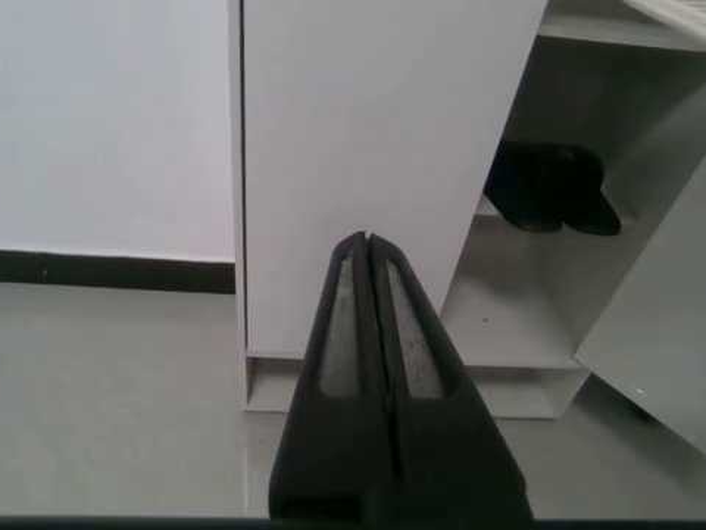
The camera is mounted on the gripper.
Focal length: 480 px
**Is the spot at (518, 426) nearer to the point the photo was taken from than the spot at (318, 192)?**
No

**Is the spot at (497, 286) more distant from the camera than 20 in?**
Yes

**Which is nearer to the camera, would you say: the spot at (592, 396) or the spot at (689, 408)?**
The spot at (689, 408)

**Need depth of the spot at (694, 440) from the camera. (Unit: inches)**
Around 25.5 in

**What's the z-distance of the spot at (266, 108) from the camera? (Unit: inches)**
Around 16.9 in

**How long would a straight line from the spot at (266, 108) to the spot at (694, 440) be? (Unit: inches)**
Around 26.8 in

